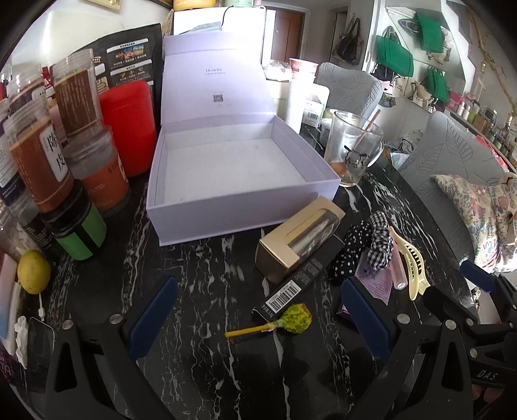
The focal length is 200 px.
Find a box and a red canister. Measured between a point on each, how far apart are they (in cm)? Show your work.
Box: pixel (286, 247), depth ≈ 16.7 cm
Red canister: pixel (126, 105), depth ≈ 19.8 cm
Gap in the image plane ≈ 27.5 cm
Depth gap = 19.8 − 16.7 = 3.1 cm
Distance = √(gap in the image plane² + depth gap²) = √(27.5² + 3.1²) = 27.7 cm
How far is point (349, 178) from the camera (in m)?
0.292
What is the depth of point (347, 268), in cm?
18.5
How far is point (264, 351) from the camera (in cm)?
14.5
